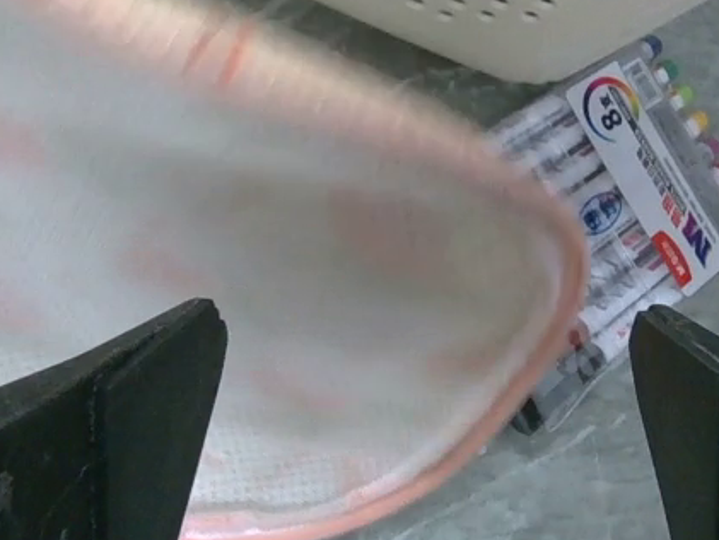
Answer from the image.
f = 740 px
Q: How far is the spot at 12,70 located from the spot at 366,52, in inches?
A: About 4.5 inches, straight-line.
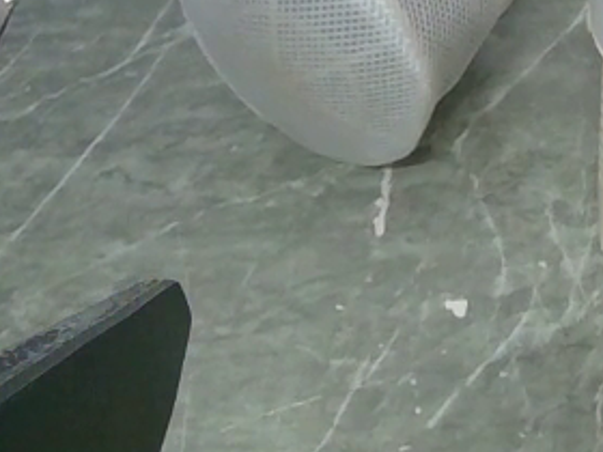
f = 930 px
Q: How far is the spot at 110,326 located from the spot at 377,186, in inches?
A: About 17.0 inches, straight-line.
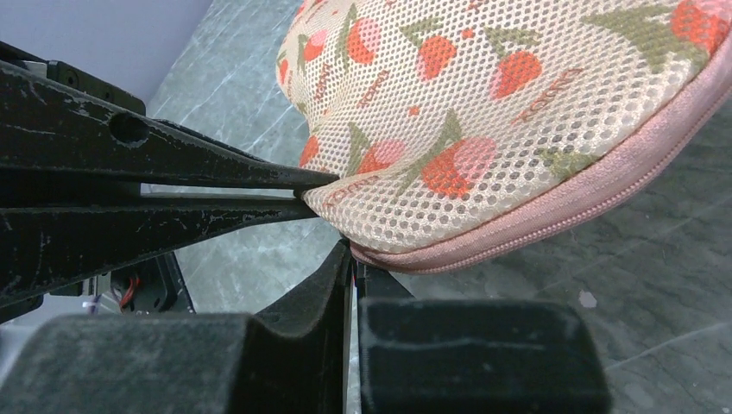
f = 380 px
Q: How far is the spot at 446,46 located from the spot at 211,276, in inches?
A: About 11.5 inches, straight-line.
